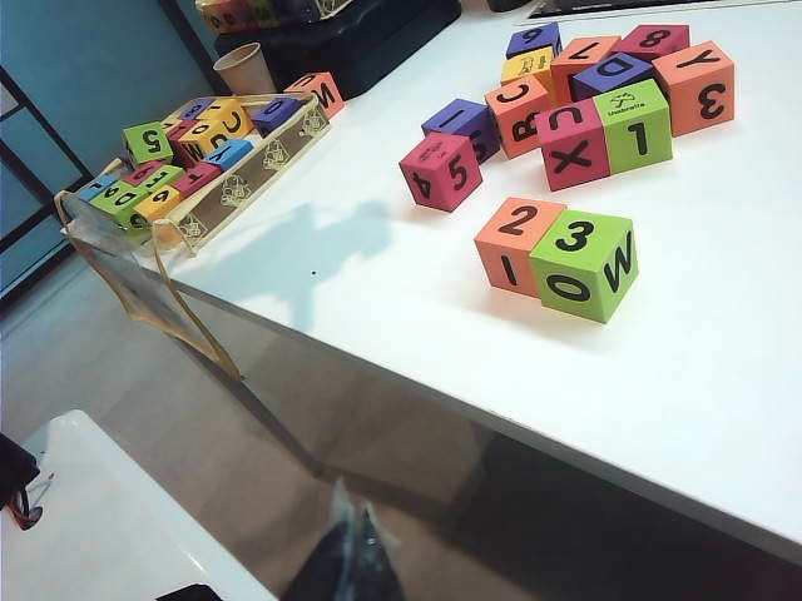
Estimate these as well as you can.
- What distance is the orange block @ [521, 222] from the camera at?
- 0.410 m
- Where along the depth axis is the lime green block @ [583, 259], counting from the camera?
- 0.363 m
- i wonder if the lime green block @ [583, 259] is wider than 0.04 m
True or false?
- true
